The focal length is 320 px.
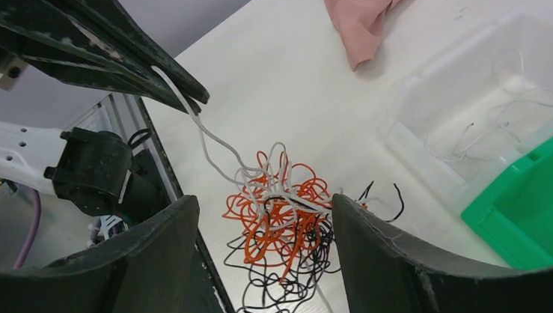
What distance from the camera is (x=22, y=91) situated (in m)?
0.573

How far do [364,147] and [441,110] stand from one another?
92 mm

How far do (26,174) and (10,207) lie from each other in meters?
0.370

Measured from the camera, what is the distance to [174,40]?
0.654 meters

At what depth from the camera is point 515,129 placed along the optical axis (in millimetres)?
341

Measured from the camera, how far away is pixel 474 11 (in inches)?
17.13

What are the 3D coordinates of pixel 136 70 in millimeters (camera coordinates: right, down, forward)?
(-58, -36, 132)

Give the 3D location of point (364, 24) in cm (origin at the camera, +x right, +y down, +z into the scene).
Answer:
(11.6, -17.4, 43.1)

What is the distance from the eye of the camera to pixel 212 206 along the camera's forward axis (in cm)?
42.9

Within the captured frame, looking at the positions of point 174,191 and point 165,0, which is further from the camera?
point 165,0

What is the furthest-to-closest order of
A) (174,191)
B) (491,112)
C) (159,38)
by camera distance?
(159,38)
(174,191)
(491,112)

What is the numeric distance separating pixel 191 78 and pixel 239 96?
1.222 ft

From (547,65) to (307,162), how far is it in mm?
264

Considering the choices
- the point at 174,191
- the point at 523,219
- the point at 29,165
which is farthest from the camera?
the point at 174,191

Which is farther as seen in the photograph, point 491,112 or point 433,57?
point 433,57

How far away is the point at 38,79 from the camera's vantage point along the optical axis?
576 millimetres

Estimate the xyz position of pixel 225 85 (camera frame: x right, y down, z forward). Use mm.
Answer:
(-85, -117, 537)

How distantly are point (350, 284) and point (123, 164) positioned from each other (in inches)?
13.00

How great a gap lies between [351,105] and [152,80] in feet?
1.093

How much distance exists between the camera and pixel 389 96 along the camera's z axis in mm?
417

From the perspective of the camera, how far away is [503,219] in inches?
10.52

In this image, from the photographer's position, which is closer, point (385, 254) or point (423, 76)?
point (385, 254)

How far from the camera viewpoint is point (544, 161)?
25.1 cm
